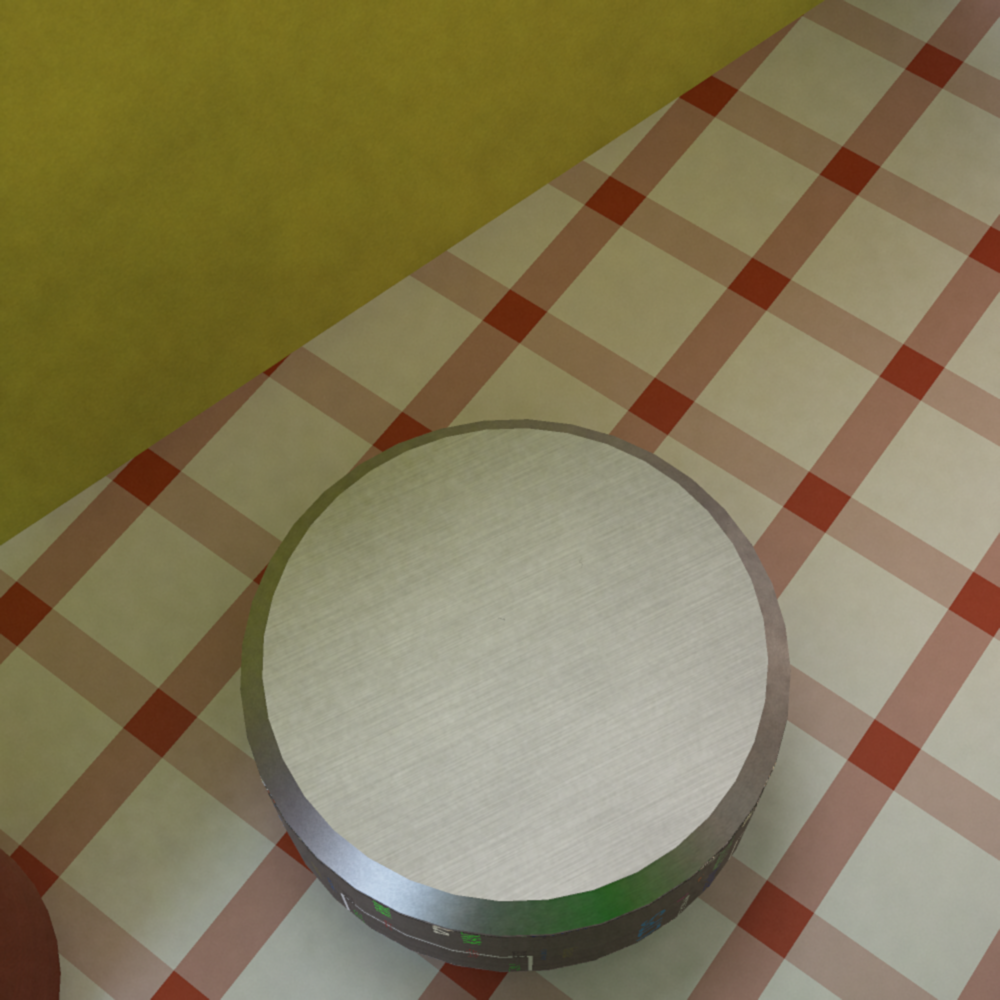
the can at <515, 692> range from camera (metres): 0.244
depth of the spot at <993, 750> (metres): 0.275
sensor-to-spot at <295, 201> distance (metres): 0.278
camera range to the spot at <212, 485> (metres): 0.300
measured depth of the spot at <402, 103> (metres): 0.278
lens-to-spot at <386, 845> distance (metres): 0.233
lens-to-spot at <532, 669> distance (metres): 0.245
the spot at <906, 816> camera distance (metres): 0.270
